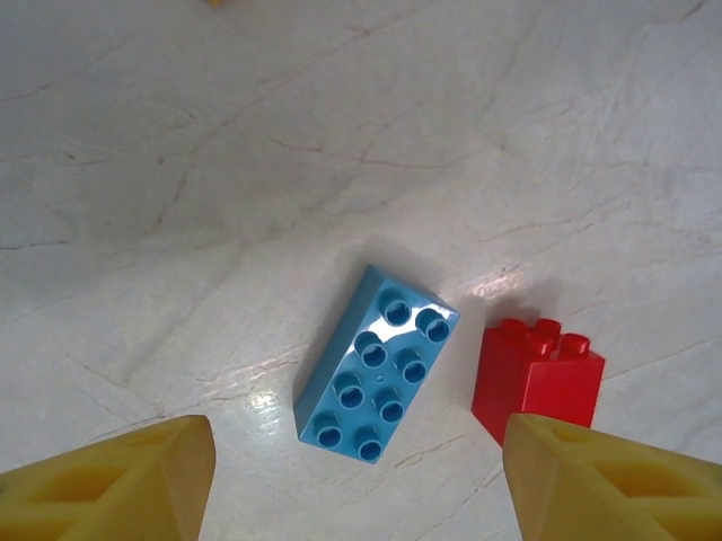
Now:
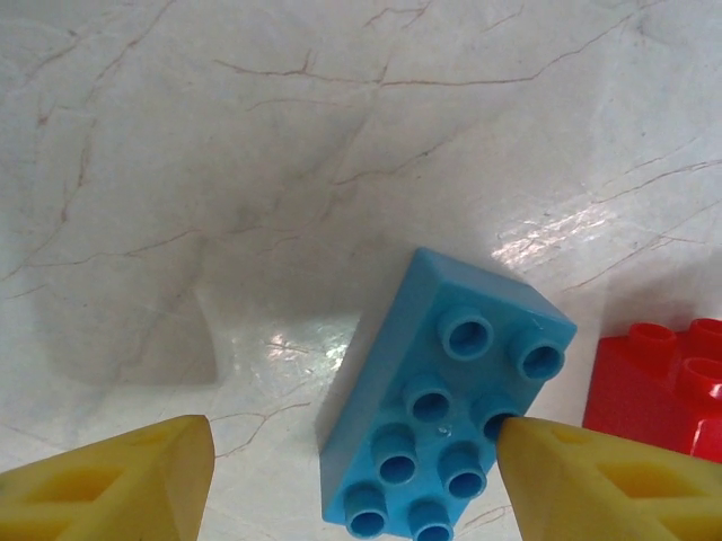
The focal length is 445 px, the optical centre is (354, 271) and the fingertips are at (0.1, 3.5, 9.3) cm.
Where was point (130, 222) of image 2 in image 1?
[200, 227]
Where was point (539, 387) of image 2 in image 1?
[439, 348]
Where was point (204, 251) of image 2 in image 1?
[244, 250]
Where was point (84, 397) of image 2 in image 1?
[142, 346]
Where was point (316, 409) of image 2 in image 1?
[299, 365]
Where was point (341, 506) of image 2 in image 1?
[311, 430]
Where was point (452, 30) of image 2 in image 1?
[403, 137]
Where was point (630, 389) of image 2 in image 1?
[500, 356]
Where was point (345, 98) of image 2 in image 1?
[341, 167]
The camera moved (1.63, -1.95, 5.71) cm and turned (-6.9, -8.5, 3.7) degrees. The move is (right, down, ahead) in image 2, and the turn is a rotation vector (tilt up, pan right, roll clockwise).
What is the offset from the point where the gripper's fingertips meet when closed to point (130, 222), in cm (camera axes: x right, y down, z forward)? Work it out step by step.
Match in image 1: (200, 227)
Lens distortion: small
With the camera's turn undone = (200, 227) rotated by (6.9, 8.5, -3.7) degrees = (265, 183)
Shift in x = 265 - 130 = 135 px
Pixels from centre = 265 - 354 = -89 px
Depth = (focal length * move right - pixels from centre * move ahead) / shift = (445 * 1.63 - (-89) * 5.71) / 135 = (725.35 - (-508.19)) / 135 = 1233.54 / 135 = 9.1 cm
Right of the camera = (x - centre x) * depth / focal length = (130 - 354) * 9.1 / 445 = -4.6 cm
Down from the camera = (y - centre y) * depth / focal length = (222 - 271) * 9.1 / 445 = -1.0 cm
Offset = (right, down, depth) - fingertips = (-4.6, -1.0, 9.1) - (0.1, 3.5, 9.3) = (-4.7, -4.5, -0.2) cm
Between the fingers? no
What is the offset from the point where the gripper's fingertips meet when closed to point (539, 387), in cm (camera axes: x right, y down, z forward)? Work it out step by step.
Match in image 1: (439, 348)
Lens distortion: small
With the camera's turn undone = (439, 348) rotated by (6.9, 8.5, -3.7) degrees = (512, 288)
Shift in y = 288 - 387 = -99 px
Pixels from centre = 288 - 271 = 17 px
Depth = (focal length * move down - pixels from centre * move ahead) / shift = (445 * (-1.95) - 17 * 5.71) / (-99) = (-867.75 - 97.07) / (-99) = -964.82 / (-99) = 9.7 cm
Right of the camera = (x - centre x) * depth / focal length = (539 - 354) * 9.7 / 445 = 4.0 cm
Down from the camera = (y - centre y) * depth / focal length = (387 - 271) * 9.7 / 445 = 2.5 cm
Offset = (right, down, depth) - fingertips = (4.0, 2.5, 9.7) - (0.1, 3.5, 9.3) = (3.9, -1.0, 0.4) cm
Between the fingers? maybe
